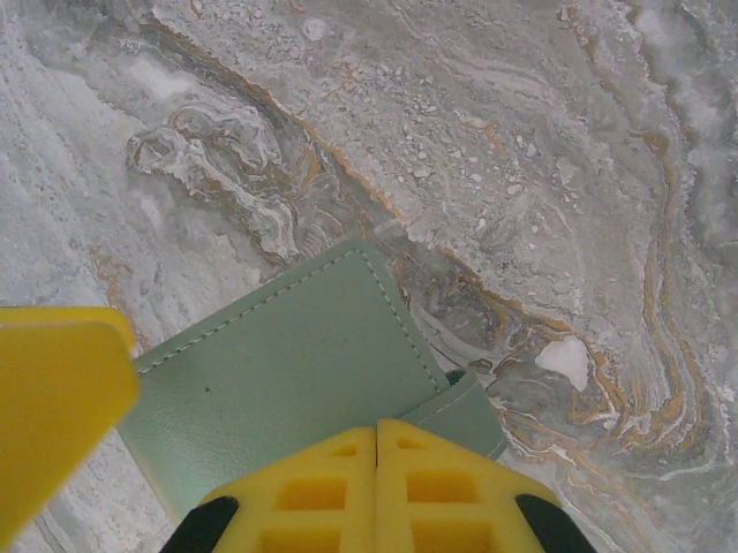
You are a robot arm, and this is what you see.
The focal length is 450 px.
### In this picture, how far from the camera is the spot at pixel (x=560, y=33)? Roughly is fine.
about 179 millimeters

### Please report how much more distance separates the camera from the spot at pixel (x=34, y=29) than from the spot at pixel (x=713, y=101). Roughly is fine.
about 68 millimeters

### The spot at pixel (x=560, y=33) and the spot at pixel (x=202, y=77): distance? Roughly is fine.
about 160 millimeters

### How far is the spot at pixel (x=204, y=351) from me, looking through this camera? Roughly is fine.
about 95 millimeters

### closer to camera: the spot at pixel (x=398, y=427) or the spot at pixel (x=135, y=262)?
the spot at pixel (x=398, y=427)

